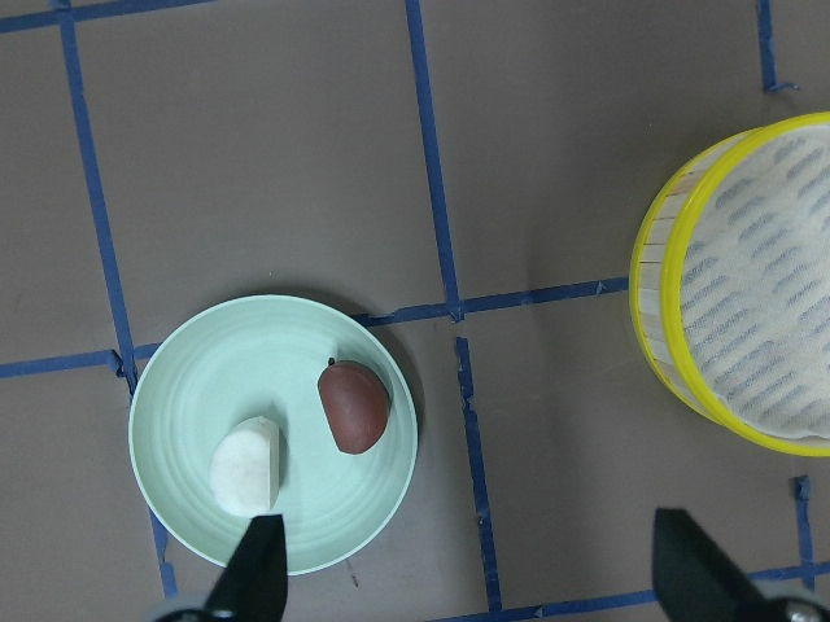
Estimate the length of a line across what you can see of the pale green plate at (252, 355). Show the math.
Physical size ≈ 20.0 cm
Edge pixels: (132, 414), (416, 451)
Size in the image = √((416 - 132)² + (451 - 414)²) = 286 px
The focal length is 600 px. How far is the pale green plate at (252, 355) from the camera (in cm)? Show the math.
Distance from the camera = focal length · physical size / size in the image = 600 · 20.0 / 286 = 42.0 cm
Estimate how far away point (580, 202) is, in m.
0.435
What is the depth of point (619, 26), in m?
0.425
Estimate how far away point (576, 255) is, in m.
0.438
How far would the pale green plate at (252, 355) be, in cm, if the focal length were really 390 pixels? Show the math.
Distance from the camera = focal length · physical size / size in the image = 390 · 20.0 / 286 = 27.3 cm
